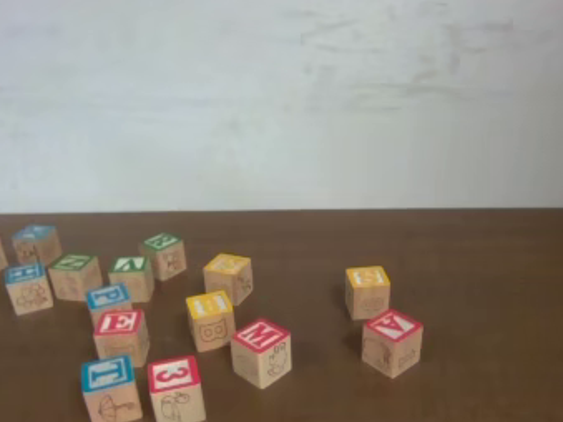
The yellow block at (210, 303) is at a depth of 40 centimetres.
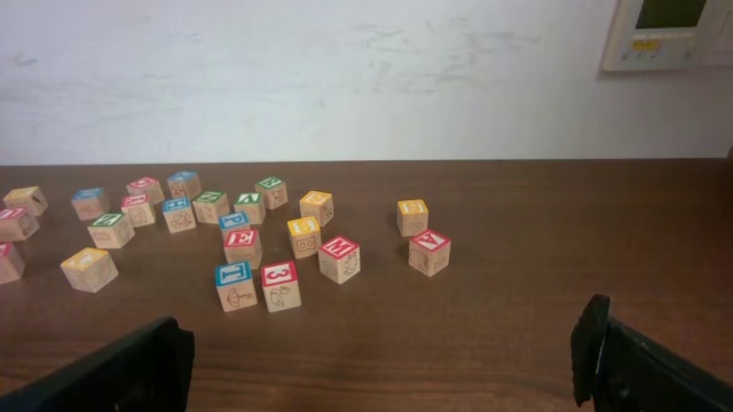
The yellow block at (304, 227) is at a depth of 40 centimetres.
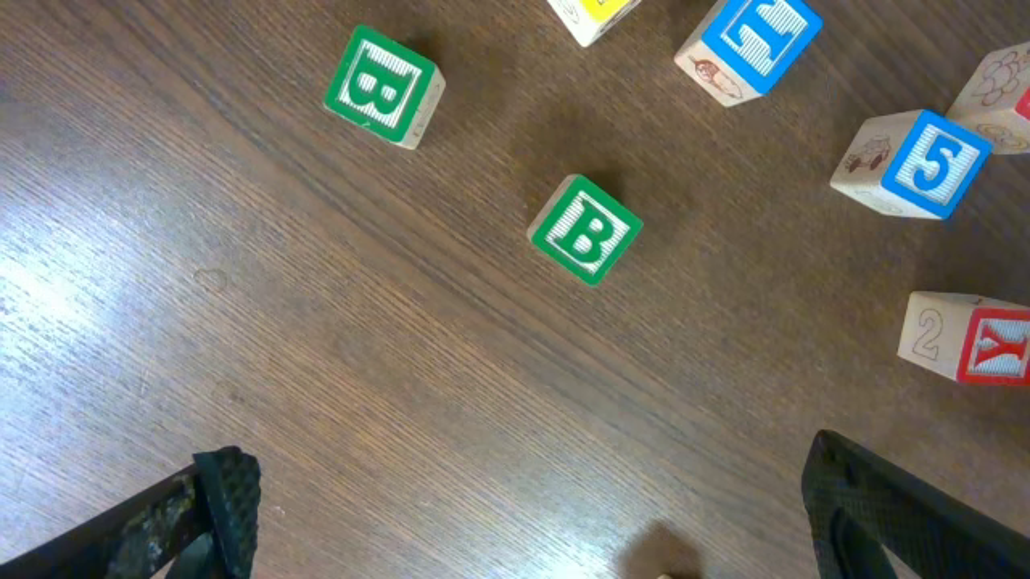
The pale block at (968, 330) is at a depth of 20 centimetres.
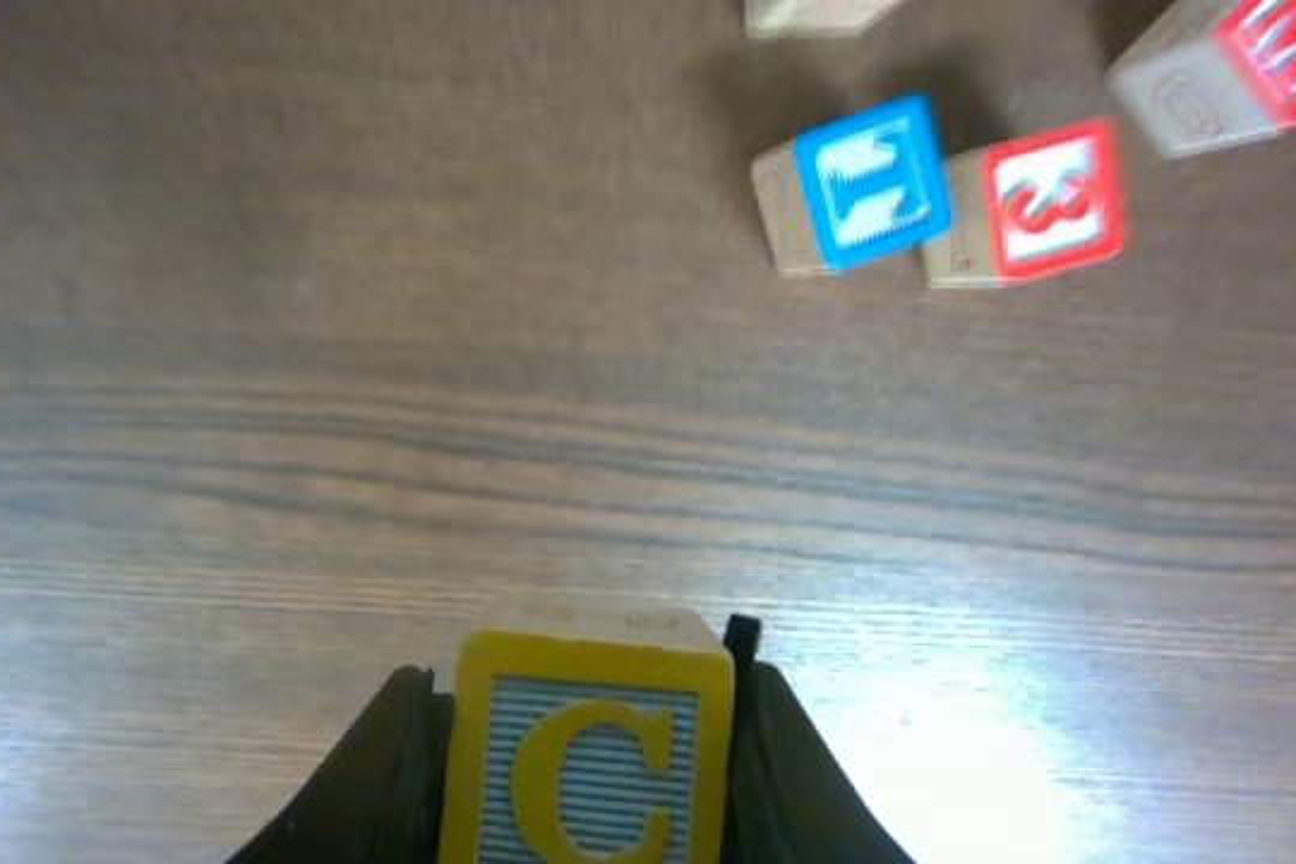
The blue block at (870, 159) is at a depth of 17 centimetres.
